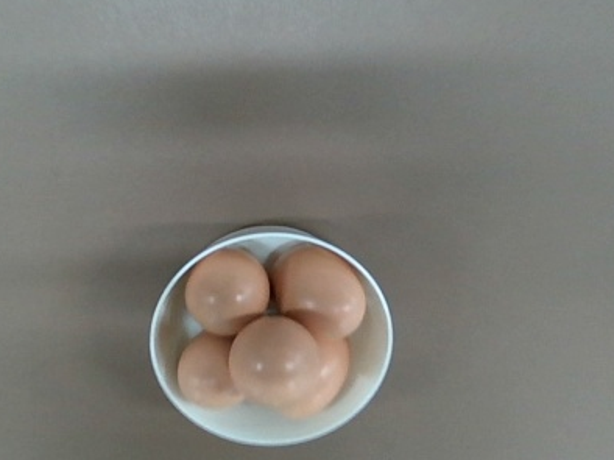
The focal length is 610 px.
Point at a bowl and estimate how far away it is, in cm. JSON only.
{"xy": [248, 423], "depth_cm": 32.6}
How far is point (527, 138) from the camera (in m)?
0.31
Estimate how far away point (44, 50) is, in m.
0.29
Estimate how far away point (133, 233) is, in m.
0.33
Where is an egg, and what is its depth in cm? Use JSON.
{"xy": [226, 293], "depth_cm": 28.1}
